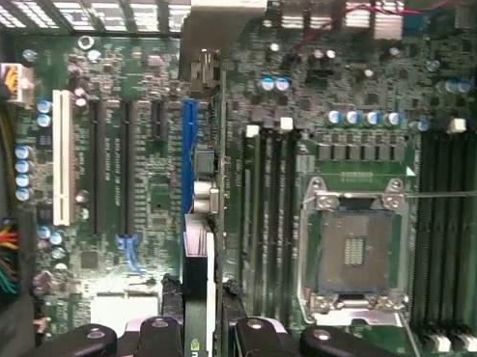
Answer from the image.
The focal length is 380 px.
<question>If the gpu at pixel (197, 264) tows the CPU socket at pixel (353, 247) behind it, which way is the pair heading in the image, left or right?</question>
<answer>left</answer>
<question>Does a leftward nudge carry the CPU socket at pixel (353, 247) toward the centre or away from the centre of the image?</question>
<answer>toward the centre</answer>
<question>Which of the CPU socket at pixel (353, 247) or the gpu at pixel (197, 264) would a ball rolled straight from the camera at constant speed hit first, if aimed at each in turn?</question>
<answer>the gpu</answer>
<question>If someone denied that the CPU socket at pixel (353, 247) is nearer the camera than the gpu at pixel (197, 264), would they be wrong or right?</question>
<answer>right</answer>
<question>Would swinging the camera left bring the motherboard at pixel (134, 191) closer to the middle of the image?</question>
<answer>yes</answer>
